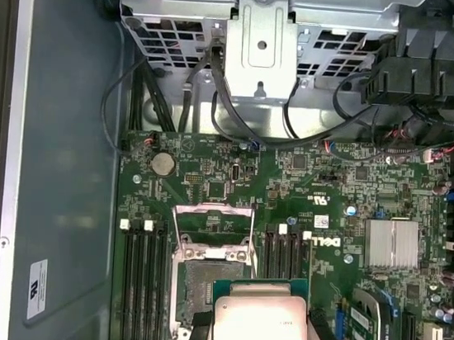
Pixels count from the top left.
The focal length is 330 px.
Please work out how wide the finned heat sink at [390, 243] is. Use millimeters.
approx. 46 millimeters
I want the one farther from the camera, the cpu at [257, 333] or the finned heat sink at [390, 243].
the finned heat sink
